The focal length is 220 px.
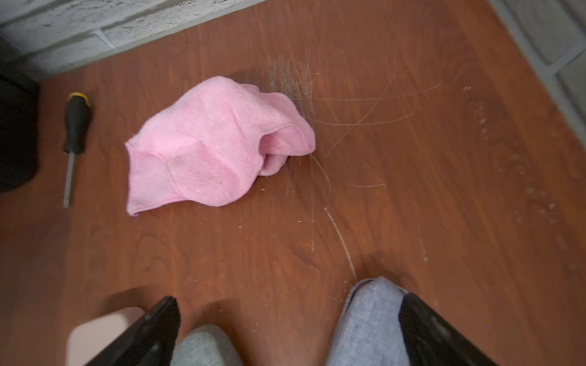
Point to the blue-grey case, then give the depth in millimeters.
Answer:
(369, 330), 170 millimeters

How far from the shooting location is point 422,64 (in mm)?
273

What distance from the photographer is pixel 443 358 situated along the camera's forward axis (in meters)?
0.07

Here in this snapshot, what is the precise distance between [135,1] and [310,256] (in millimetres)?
430

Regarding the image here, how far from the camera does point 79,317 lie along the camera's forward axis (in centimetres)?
25.7

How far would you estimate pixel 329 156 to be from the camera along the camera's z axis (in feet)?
0.85

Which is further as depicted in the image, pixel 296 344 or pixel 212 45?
pixel 212 45

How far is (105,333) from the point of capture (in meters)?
0.22

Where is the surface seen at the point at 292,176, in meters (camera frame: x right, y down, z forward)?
(-0.001, -0.007, 0.258)

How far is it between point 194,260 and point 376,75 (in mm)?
299

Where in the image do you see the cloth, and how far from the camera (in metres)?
[217,140], 0.238 metres

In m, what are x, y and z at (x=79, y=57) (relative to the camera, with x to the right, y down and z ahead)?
(-0.377, -0.207, 0.398)

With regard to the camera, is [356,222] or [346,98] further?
[346,98]

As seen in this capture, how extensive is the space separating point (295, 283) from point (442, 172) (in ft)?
0.61

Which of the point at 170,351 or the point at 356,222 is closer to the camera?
the point at 170,351

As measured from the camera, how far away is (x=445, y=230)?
0.22 meters

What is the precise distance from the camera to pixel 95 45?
1.265 feet

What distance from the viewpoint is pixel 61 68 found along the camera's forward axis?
1.345 ft

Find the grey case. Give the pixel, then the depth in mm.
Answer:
(203,355), 194 mm

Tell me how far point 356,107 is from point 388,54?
8.2 centimetres
